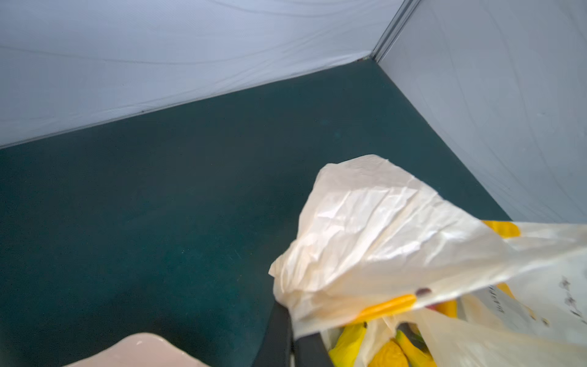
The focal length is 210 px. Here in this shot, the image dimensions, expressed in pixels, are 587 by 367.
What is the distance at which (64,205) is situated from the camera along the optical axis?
27.4 cm

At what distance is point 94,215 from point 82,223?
0.015m

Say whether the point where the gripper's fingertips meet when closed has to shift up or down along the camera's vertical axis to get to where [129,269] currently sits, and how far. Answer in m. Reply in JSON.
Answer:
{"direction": "down", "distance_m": 0.058}

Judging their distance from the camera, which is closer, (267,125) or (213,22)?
(213,22)

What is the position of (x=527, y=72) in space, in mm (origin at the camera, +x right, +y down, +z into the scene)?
(488, -208, 423)

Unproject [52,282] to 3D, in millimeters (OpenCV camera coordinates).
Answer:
(-282, 113, 241)

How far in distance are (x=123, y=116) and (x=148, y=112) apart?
38 mm

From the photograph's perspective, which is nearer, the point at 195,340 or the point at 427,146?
the point at 195,340

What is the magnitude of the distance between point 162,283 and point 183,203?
0.345 ft

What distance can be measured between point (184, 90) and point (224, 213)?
228 mm

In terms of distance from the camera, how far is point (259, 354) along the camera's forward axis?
0.059 metres

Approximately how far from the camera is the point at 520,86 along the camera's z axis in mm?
438

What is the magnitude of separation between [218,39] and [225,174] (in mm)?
208

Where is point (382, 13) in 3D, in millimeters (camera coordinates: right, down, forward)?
(234, -400, 526)

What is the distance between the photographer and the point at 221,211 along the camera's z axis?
32.6 centimetres

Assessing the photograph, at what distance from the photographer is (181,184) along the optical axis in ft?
1.072

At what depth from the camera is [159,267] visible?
27.5 cm

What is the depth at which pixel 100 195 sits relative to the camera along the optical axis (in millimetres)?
290

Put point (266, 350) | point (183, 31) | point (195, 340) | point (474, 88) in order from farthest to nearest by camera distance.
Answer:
point (474, 88), point (183, 31), point (195, 340), point (266, 350)

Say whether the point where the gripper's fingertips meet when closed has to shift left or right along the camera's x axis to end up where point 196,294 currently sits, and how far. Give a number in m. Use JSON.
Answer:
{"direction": "left", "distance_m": 0.127}

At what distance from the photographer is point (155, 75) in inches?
12.87

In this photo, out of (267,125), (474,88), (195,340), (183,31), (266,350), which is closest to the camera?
(266,350)

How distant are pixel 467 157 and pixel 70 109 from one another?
84.5 centimetres

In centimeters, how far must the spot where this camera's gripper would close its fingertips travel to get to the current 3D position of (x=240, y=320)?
23.1

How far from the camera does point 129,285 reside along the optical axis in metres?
0.260

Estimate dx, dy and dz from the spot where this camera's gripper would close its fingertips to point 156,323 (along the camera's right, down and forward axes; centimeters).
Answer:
(-16.6, 11.5, 15.7)

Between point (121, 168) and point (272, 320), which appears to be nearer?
point (272, 320)
